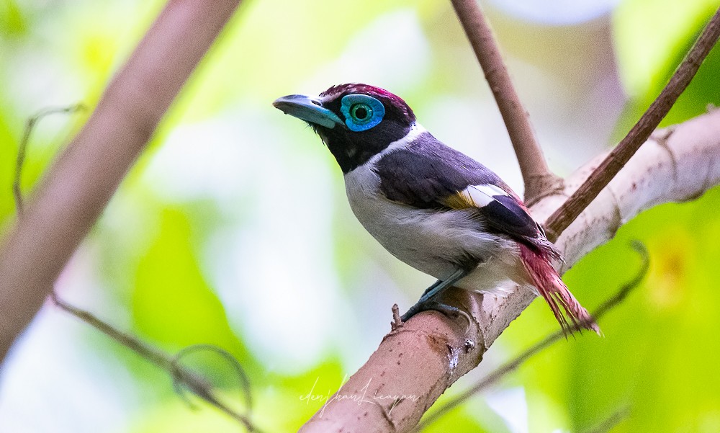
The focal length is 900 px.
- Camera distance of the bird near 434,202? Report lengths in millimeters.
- 304 mm
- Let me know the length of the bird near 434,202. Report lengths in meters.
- 0.132 m
